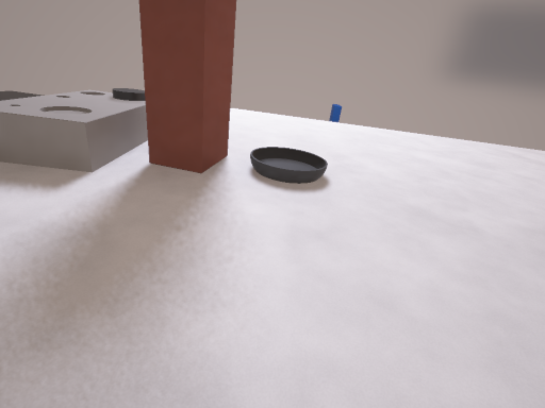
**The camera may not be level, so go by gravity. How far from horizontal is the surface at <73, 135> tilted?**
90°

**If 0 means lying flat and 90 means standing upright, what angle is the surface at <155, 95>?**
90°

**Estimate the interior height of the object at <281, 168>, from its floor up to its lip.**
1.3 cm

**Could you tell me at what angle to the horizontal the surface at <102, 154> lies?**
90°

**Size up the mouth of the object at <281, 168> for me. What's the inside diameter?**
8.2 cm

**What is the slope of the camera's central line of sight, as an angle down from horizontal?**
25°

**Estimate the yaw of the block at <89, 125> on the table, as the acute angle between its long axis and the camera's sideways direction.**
90°

